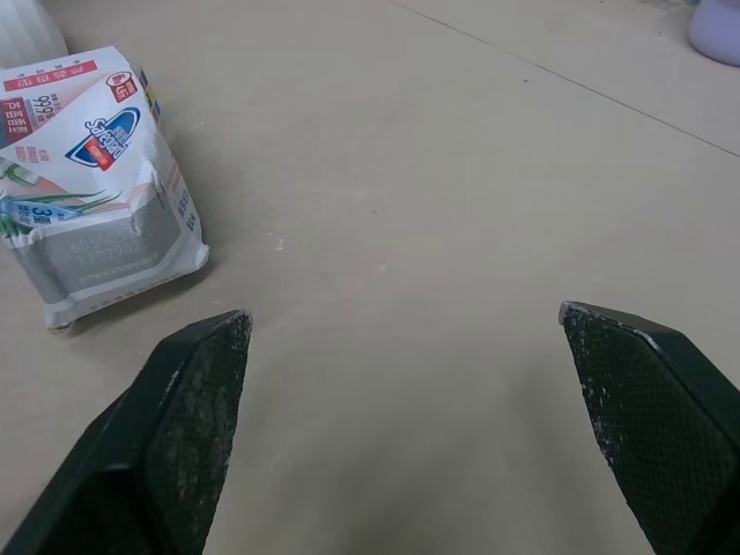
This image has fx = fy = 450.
Give me the depth of point (370, 297).
A: 14.7 cm B: 29.9 cm
A
How far into the scene is point (468, 17), counting from the camera?
A: 30.5 cm B: 65.7 cm
A
Point (502, 487) — depth?
A: 10.2 cm B: 4.9 cm
A
Where along the depth axis is point (352, 242), counting from the camera?
A: 8.3 cm B: 16.5 cm
B
In this picture, how far from the camera is point (193, 212)?
A: 159.5 cm B: 16.1 cm C: 34.6 cm D: 74.3 cm
B
If you measured from the camera, would point (439, 318) or point (576, 106) be closer?
A: point (576, 106) B: point (439, 318)
B
